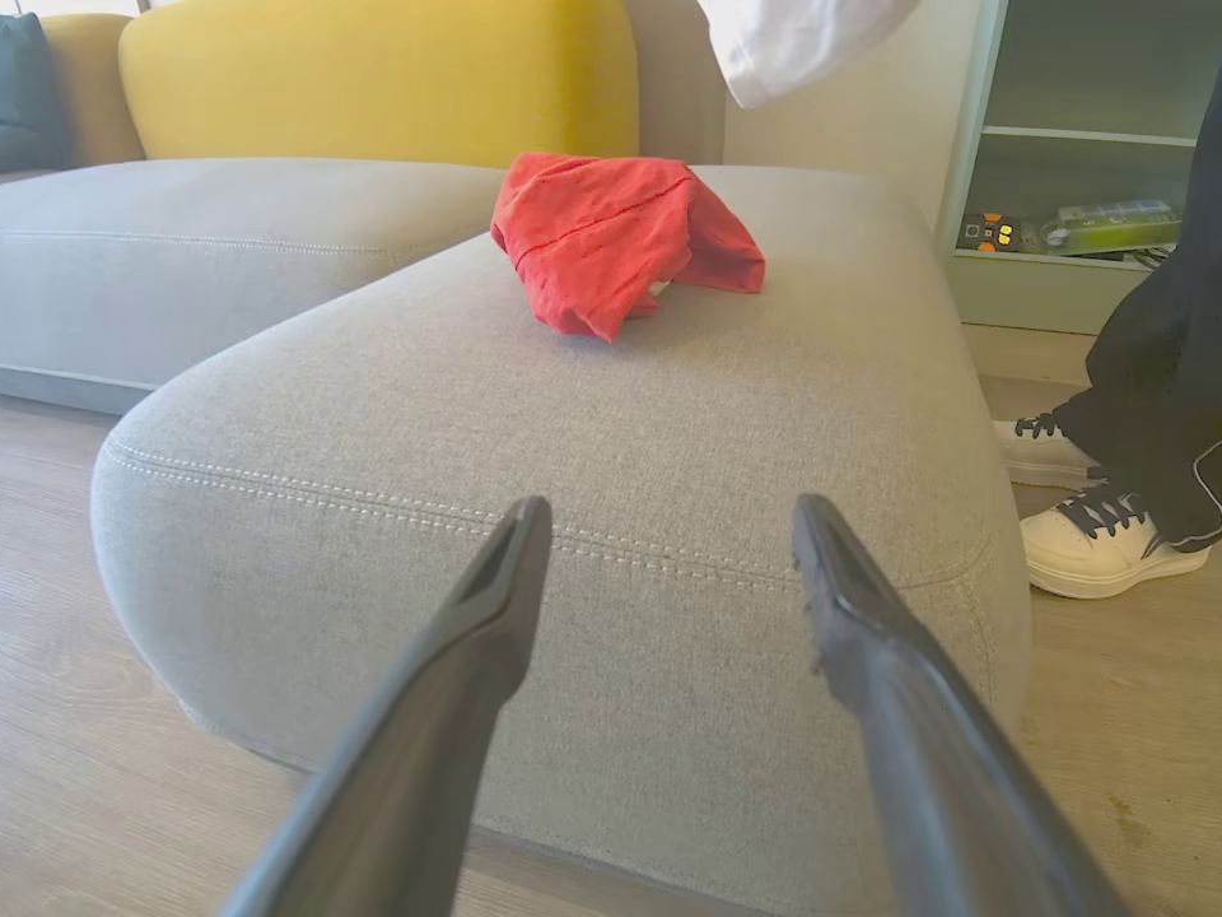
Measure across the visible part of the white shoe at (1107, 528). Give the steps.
Real size ≈ 12.5 cm
Opposite edges: (1094, 487), (1126, 589)
Apparent size = √((1126 - 1094)² + (589 - 487)²) = 107 px
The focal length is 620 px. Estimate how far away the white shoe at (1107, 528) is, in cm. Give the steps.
Depth = focal length · real size / apparent size = 620 · 12.5 / 107 = 72.4 cm
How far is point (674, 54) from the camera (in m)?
1.199
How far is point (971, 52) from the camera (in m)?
1.315
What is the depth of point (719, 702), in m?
0.278
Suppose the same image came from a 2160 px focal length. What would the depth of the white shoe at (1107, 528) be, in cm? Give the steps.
Depth = focal length · real size / apparent size = 2160 · 12.5 / 107 = 252.3 cm
